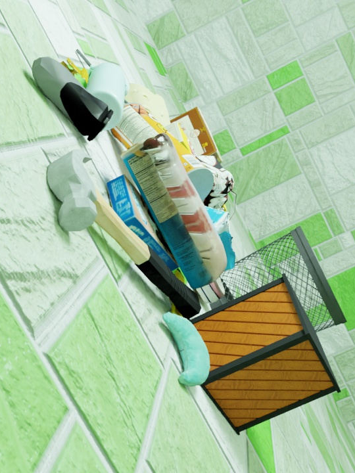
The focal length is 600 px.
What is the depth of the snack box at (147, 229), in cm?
90.3
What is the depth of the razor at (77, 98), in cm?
82.0
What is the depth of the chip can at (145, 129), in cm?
101.3
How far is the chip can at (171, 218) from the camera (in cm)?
89.6
